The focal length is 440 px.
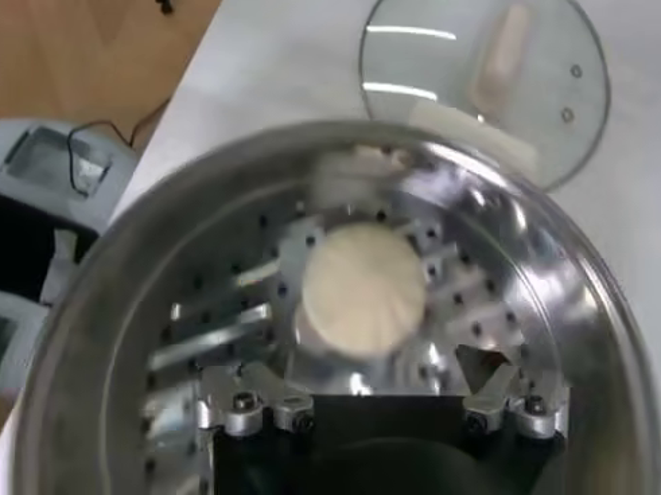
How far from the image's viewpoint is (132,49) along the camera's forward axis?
1.268 metres

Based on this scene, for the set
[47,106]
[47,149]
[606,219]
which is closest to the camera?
[606,219]

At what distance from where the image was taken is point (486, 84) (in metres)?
0.456

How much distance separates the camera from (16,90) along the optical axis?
123.6 cm

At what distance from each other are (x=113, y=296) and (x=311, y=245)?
0.382 ft

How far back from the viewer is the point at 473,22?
48.9 centimetres

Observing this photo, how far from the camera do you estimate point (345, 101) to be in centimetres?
46.6

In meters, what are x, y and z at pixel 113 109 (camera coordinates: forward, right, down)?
(1.234, -0.592, -0.377)

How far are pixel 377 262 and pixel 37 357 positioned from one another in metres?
0.168

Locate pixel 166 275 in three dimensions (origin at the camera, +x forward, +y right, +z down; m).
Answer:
(0.274, -0.100, 0.017)

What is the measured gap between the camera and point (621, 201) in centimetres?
45.9

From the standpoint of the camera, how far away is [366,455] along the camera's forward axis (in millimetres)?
131

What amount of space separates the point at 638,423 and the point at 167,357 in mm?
257

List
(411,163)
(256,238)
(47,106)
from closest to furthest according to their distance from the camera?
(411,163) < (256,238) < (47,106)

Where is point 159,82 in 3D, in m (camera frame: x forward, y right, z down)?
(1.260, -0.478, -0.462)

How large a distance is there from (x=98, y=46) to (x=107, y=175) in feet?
1.727

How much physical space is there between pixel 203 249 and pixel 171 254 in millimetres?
19

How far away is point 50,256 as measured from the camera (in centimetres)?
89.2

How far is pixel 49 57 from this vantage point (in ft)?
4.114

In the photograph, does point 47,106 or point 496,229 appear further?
point 47,106

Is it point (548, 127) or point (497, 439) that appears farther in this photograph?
point (548, 127)

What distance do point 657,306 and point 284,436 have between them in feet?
1.528

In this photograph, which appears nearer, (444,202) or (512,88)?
(444,202)
